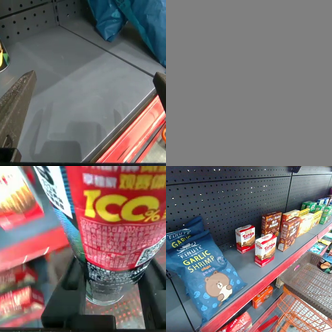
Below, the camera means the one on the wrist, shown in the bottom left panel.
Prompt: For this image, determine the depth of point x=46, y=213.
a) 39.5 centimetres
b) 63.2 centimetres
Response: a

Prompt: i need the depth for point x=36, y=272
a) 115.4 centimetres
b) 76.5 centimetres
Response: b

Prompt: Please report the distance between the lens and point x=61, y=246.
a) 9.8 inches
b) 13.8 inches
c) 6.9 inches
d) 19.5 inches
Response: b

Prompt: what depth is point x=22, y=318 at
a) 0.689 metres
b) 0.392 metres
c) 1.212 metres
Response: a

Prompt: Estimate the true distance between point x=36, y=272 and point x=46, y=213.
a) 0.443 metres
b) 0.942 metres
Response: a

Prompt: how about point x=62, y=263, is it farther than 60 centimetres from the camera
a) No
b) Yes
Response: a

